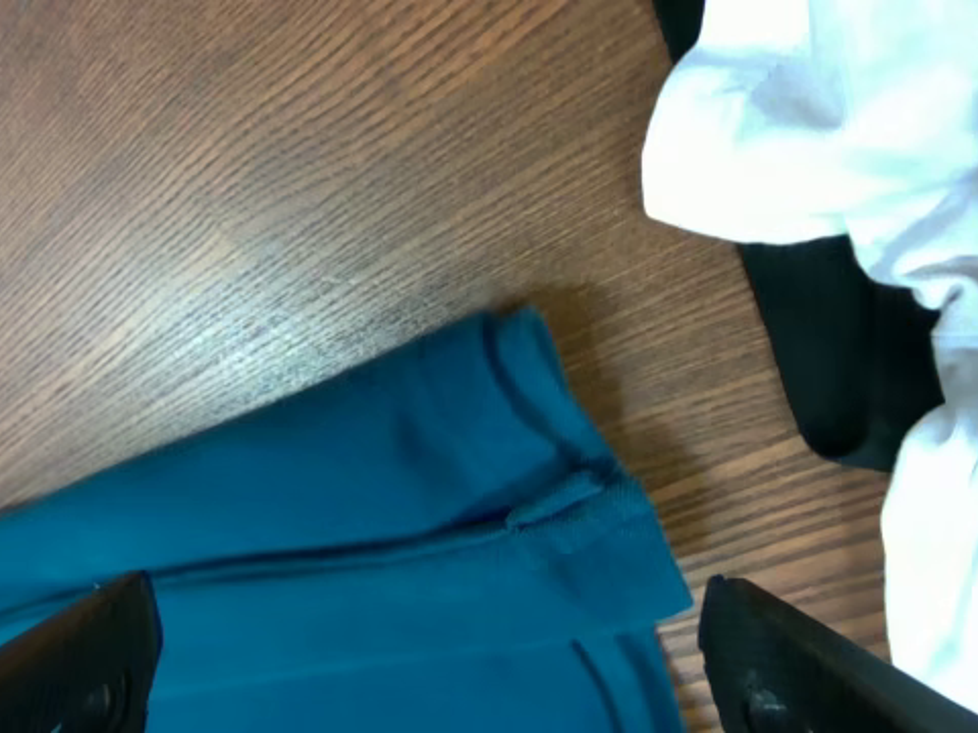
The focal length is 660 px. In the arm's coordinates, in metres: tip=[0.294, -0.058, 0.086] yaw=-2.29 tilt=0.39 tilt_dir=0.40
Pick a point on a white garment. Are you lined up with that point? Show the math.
White garment: at (887, 123)
Going straight down, the gripper lands at: (566, 408)
Error right in the image ≈ 0.057 m
Error up in the image ≈ 0.069 m
Image right, in the arm's axes = (cos(yaw), sin(yaw)) = (cos(-2.29), sin(-2.29)) = (-0.659, -0.752)
Image up, in the arm's axes = (-sin(yaw), cos(yaw)) = (0.752, -0.659)
Move = error right × image right + error up × image up = 0.057 × (-0.659, -0.752) + 0.069 × (0.752, -0.659) = (0.014, -0.088) m
Target = tip + move = (0.294, -0.058) + (0.014, -0.088) = (0.308, -0.146) m
Length of the move = √(0.014² + (-0.088)²) = 0.089 m
Lined up (within 0.02 m)? 0.089 ≥ 0.02, so no
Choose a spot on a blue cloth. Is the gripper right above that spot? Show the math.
Blue cloth: at (394, 536)
Going straight down, the gripper lands at: (566, 408)
Error right in the image ≈ -0.054 m
Error up in the image ≈ -0.051 m
Image right, in the arm's axes = (cos(yaw), sin(yaw)) = (cos(-2.29), sin(-2.29)) = (-0.659, -0.752)
Image up, in the arm's axes = (-sin(yaw), cos(yaw)) = (0.752, -0.659)
Move = error right × image right + error up × image up = -0.054 × (-0.659, -0.752) + (-0.051) × (0.752, -0.659) = (-0.003, 0.074) m
Target = tip + move = (0.294, -0.058) + (-0.003, 0.074) = (0.291, 0.016) m
Length of the move = √((-0.003)² + 0.074²) = 0.074 m
Lined up (within 0.02 m)? 0.074 ≥ 0.02, so no
